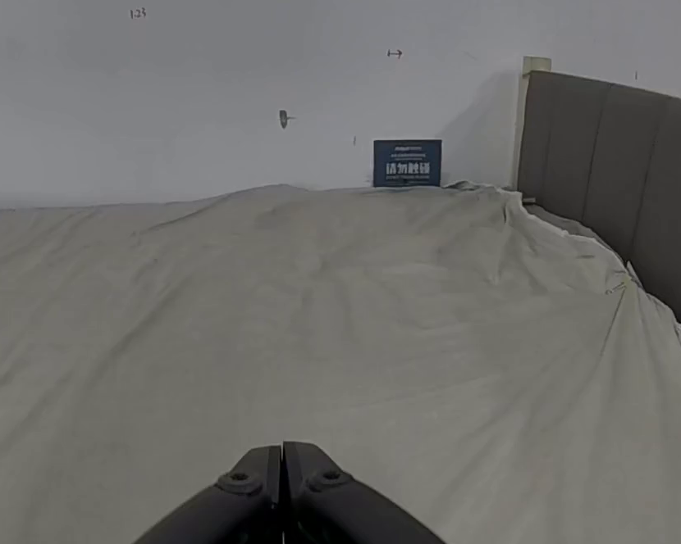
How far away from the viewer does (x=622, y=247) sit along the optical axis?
690 millimetres

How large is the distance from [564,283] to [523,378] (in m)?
0.238

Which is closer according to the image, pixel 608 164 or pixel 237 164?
pixel 608 164

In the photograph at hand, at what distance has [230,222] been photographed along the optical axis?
90.1cm

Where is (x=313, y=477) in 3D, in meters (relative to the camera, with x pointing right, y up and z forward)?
(-0.005, -0.042, 0.089)

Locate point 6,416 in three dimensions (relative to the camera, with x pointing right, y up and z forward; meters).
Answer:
(-0.356, -0.164, 0.402)

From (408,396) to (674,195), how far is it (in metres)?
0.478

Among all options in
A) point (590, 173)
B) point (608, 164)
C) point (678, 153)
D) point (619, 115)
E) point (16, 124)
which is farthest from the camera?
point (16, 124)

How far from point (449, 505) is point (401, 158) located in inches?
36.61

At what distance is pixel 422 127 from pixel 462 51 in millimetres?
220

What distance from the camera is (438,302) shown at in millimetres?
628

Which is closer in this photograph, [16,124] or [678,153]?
[678,153]

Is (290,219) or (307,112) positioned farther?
(307,112)

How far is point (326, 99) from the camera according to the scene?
1063mm

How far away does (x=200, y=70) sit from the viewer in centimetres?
99.3

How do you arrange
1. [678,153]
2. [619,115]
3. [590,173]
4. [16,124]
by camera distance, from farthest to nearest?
[16,124], [590,173], [619,115], [678,153]

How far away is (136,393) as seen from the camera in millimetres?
462

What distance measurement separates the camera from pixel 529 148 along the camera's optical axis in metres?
1.005

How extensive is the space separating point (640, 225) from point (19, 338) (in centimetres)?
92.4

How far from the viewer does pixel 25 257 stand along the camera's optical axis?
74.9cm

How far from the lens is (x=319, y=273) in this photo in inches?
27.84

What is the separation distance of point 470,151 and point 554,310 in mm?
676

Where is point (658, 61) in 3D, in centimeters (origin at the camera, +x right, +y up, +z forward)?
(96.6, 60.1, 109.5)
